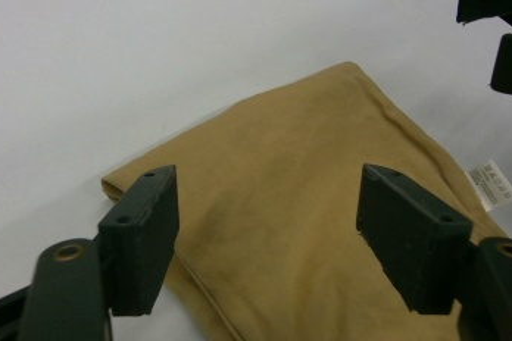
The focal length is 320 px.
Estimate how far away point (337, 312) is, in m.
0.142
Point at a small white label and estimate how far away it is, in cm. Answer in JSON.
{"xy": [493, 185], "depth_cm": 17.8}
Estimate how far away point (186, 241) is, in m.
0.129
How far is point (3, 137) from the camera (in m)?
0.162
